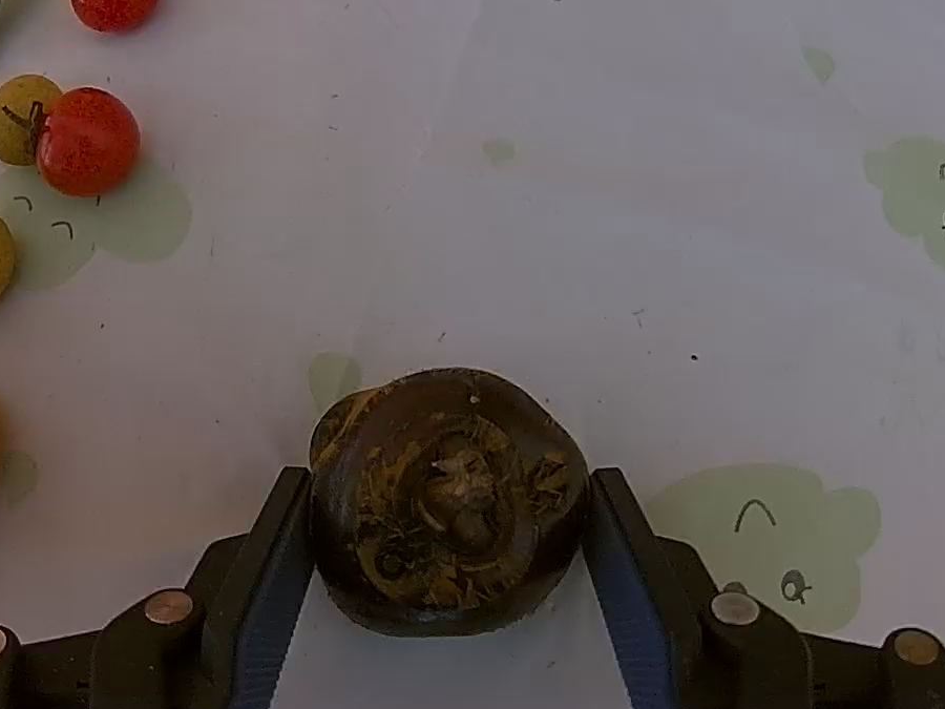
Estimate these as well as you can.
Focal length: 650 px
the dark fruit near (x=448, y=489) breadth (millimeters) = 47
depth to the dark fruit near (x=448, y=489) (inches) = 4.0
